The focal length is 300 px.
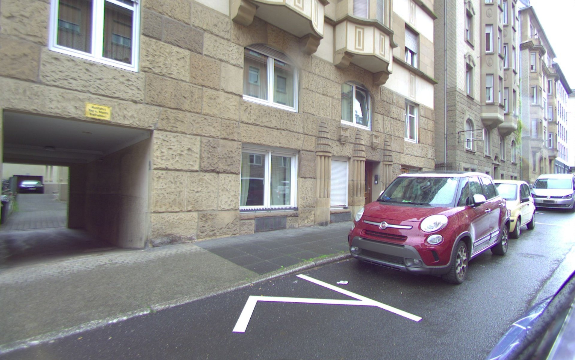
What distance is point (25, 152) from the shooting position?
11.0 meters

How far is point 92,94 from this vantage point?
5254 millimetres

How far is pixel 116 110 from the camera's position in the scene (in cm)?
552

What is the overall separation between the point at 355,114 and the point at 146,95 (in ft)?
23.5

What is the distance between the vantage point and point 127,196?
737 cm

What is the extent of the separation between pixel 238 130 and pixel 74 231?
8.77m

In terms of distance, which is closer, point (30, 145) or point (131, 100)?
point (131, 100)

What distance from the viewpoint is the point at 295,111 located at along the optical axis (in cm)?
869

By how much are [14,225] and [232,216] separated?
11.9 meters

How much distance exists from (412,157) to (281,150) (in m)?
7.42

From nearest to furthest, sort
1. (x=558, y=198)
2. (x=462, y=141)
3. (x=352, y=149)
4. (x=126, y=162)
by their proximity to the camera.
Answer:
(x=126, y=162), (x=352, y=149), (x=558, y=198), (x=462, y=141)

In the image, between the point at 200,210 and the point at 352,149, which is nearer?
the point at 200,210

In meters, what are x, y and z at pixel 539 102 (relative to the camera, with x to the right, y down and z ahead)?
(25.89, -7.16, 30.06)

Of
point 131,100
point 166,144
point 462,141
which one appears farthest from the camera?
point 462,141

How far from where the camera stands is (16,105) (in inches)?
182

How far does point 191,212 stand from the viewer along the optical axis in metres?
6.43

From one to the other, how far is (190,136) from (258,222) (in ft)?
9.00

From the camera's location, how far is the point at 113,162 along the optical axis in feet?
29.0

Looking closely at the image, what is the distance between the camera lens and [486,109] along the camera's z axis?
767 inches

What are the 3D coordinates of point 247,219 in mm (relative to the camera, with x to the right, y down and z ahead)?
(-904, 1033, 7437)

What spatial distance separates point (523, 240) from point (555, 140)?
41.1m

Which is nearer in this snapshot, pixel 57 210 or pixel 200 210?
pixel 200 210

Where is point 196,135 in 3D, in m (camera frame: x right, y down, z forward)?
(-1.93, -0.87, 6.53)
